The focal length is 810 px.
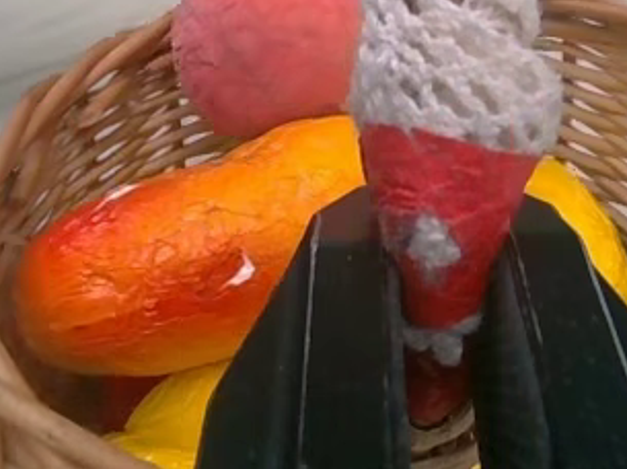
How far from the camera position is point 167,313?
17.0 cm

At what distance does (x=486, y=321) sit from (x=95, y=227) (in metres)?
0.12

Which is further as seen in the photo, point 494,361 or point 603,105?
point 603,105

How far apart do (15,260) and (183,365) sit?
0.143ft

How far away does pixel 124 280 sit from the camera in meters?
0.17

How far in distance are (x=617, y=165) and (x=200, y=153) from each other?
0.411ft

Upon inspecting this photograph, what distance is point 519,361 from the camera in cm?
6.6

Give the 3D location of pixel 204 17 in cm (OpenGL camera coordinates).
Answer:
(-2.8, 5.7, -20.9)

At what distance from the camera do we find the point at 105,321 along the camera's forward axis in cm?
16.8

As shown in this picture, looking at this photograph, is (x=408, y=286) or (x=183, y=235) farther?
(x=183, y=235)

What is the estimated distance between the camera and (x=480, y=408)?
77 millimetres

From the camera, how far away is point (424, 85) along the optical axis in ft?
0.21

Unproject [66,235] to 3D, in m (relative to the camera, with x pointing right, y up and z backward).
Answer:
(-0.051, 0.000, -0.174)

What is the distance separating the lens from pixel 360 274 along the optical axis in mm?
70

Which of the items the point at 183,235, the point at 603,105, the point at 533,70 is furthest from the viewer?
the point at 603,105

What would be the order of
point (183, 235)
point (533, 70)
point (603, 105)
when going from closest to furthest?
point (533, 70) → point (183, 235) → point (603, 105)

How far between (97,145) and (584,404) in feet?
0.59

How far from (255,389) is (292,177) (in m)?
0.12

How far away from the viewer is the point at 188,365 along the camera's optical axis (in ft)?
0.59

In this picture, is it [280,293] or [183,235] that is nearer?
[280,293]

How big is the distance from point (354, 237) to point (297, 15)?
142 mm

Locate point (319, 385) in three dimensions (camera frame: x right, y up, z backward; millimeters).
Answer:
(1, -11, -63)

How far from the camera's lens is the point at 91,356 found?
0.17 metres
